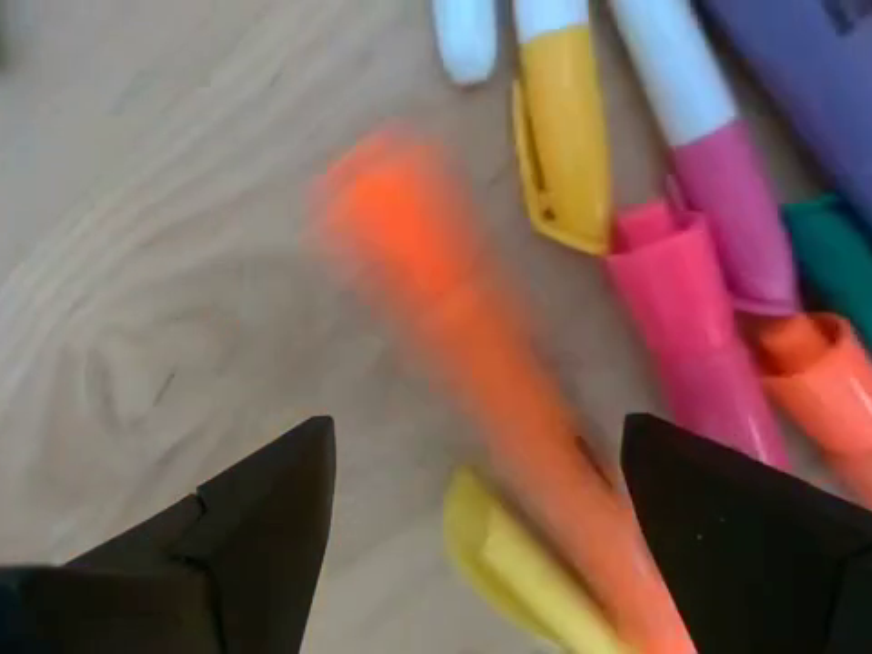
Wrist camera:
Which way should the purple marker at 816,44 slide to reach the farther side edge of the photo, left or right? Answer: Left.
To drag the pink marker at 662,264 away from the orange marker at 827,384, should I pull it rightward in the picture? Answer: No.
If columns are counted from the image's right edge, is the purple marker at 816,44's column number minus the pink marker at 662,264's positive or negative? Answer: Negative.
